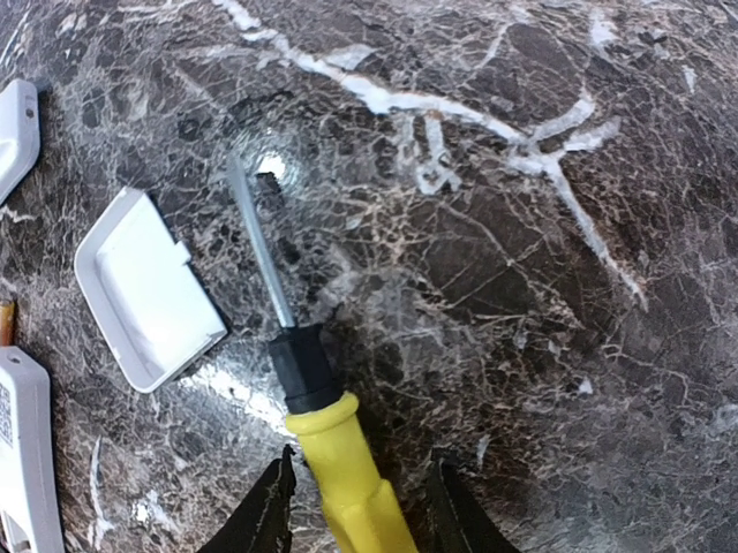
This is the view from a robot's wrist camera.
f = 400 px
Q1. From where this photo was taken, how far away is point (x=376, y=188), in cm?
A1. 9.8 cm

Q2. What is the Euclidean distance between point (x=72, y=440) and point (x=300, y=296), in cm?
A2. 12.5 cm

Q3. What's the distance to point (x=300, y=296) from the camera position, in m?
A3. 0.103 m

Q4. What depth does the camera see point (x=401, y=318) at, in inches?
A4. 3.8 in

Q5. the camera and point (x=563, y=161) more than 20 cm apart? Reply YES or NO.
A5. NO

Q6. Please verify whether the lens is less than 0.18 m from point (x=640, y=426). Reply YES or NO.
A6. YES

